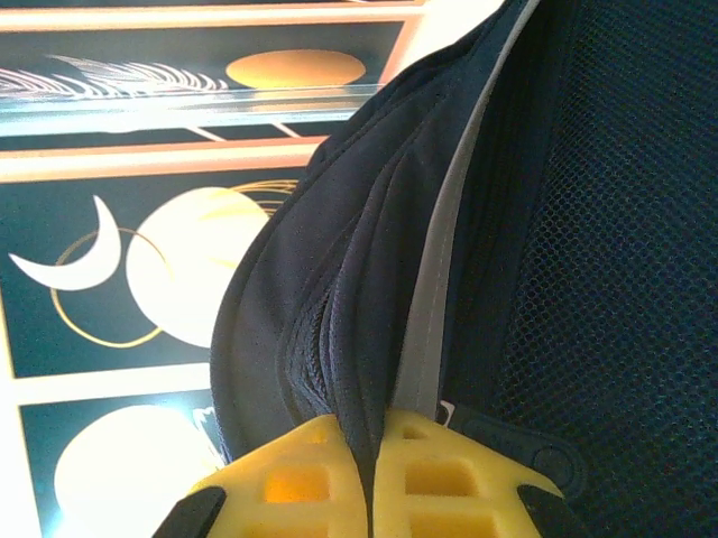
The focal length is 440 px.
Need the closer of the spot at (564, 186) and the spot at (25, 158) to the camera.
the spot at (564, 186)
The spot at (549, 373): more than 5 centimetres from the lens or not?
yes
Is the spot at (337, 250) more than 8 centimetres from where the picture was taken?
yes
